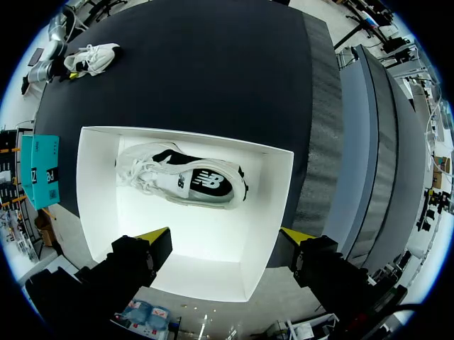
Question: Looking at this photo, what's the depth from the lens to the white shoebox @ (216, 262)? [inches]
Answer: 13.8

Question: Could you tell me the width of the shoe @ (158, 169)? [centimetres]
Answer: 8.7

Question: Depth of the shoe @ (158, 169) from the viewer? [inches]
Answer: 9.6

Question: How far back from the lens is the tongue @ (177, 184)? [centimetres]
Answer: 24.6

